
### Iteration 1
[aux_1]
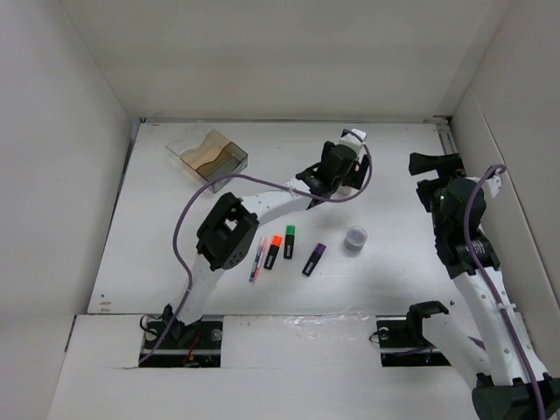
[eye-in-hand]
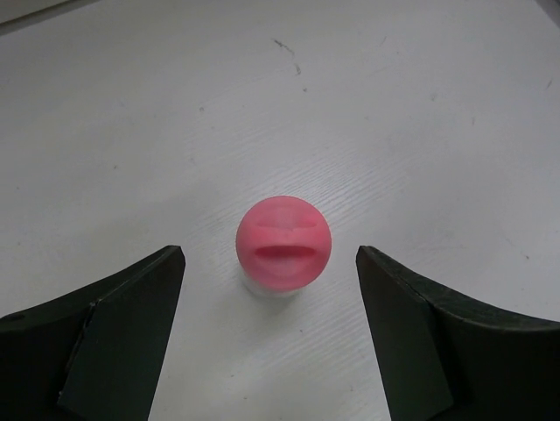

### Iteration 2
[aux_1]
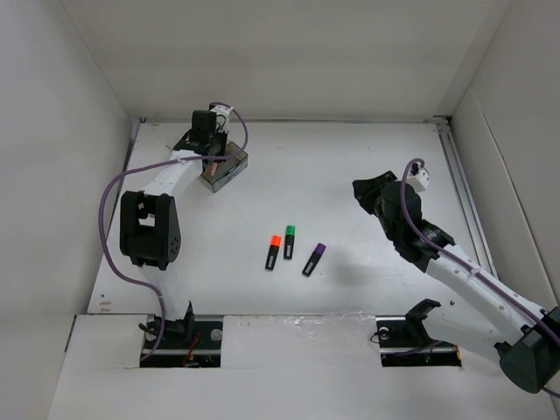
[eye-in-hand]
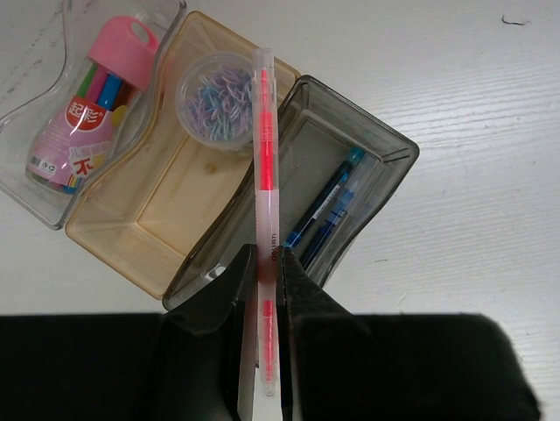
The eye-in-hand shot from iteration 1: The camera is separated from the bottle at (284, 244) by 13.8 centimeters.
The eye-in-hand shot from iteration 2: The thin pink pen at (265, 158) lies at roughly 13.0 centimeters from the camera.
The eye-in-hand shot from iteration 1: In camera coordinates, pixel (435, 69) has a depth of 31.6 centimeters.
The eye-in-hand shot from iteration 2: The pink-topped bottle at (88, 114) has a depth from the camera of 23.0 centimeters.
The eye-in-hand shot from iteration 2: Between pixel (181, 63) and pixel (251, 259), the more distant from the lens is pixel (181, 63).
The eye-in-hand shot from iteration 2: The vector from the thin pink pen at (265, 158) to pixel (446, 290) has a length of 19.1 centimeters.
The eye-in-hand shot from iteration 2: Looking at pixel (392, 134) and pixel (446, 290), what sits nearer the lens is pixel (392, 134).
